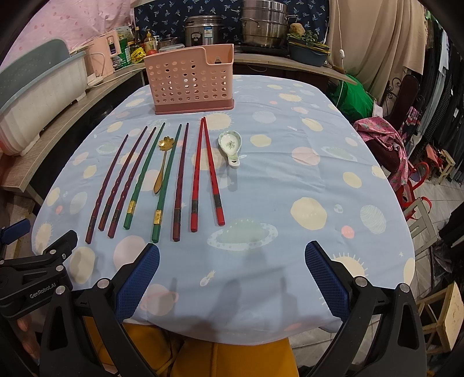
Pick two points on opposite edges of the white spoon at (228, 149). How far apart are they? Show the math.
Actual size: about 3.1 cm
Endpoints: (219, 149), (239, 149)
Apparent size = 239 - 219 = 20 px
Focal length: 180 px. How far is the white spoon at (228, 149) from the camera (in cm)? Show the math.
Depth = focal length * actual size / apparent size = 180 * 3.1 / 20 = 27.9 cm
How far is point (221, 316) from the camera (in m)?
0.139
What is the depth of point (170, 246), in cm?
18.2
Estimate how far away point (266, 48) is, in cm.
73.8
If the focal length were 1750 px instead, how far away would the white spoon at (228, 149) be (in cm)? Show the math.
Depth = focal length * actual size / apparent size = 1750 * 3.1 / 20 = 271.2 cm
